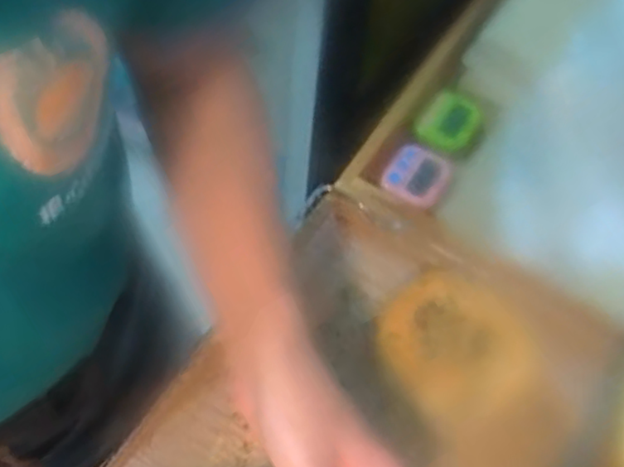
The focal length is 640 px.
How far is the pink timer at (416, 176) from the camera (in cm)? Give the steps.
Endpoints: (388, 160), (445, 191)
Real size ≈ 6.4 cm
Size in the image = √((445 - 388)² + (191 - 160)²) = 65 px
Depth = focal length × real size / size in the image = 640 × 6.4 / 65 = 63.0 cm
